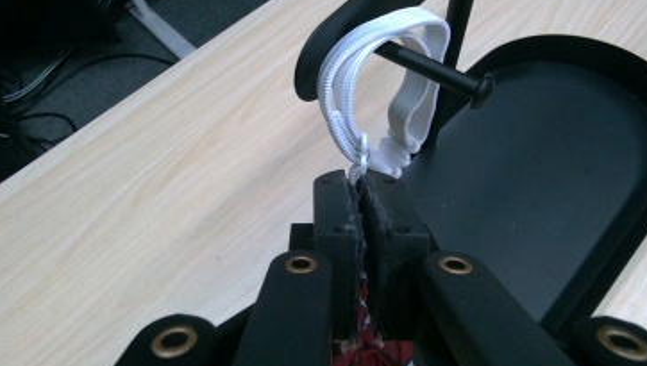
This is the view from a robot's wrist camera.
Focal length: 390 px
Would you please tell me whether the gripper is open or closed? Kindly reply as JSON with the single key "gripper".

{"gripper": "closed"}

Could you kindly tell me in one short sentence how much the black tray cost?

I'm afraid I can't tell its price from a photo.

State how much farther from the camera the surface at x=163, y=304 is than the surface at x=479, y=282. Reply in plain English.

Something like 20.8cm.

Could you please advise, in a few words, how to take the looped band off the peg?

Slide it gently off the peg's end.

